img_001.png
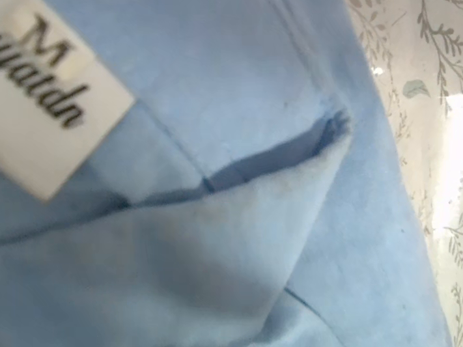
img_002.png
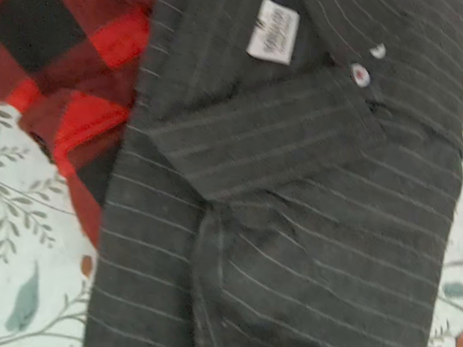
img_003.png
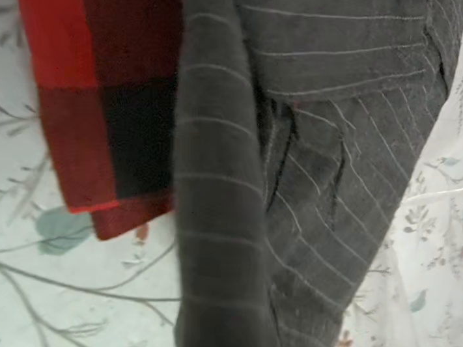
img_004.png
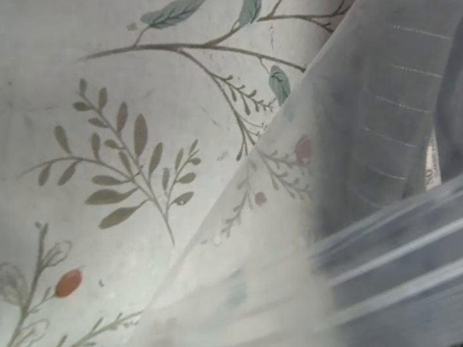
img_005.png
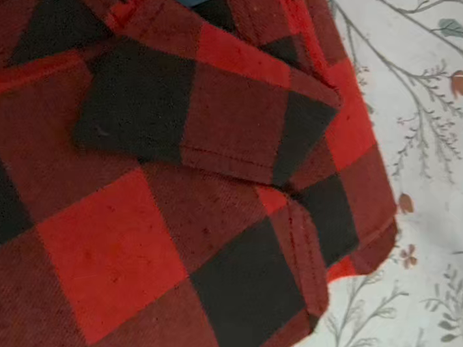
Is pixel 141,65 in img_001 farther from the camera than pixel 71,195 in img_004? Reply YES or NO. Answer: NO
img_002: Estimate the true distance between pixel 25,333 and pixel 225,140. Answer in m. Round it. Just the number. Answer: 0.13
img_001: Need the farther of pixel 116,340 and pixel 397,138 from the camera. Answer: pixel 397,138
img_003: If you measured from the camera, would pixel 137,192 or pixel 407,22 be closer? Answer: pixel 137,192
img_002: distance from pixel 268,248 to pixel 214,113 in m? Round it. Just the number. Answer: 0.06
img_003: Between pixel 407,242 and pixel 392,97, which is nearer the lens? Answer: pixel 392,97
